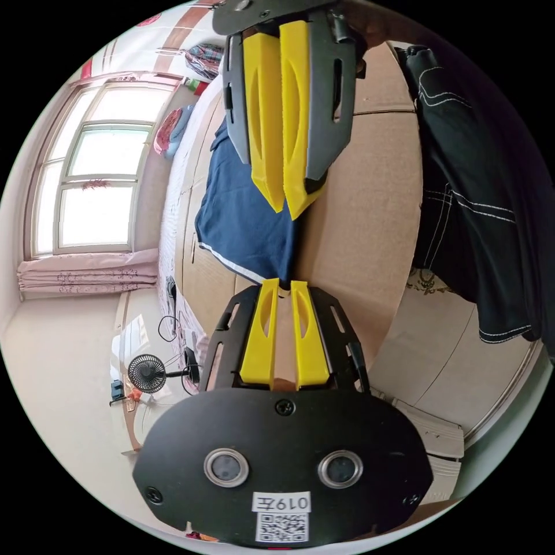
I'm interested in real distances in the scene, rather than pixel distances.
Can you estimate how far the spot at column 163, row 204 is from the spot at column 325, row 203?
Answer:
That's roughly 4.262 meters.
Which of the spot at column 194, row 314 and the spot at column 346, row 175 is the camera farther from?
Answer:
The spot at column 194, row 314 is further away.
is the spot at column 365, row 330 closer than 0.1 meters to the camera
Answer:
no
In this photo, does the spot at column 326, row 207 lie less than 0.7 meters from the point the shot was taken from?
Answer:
yes
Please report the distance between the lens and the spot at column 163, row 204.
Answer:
Looks like 2.973 meters.
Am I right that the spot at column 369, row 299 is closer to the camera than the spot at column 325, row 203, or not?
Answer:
yes
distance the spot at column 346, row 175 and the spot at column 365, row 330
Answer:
It comes to 0.275 meters.
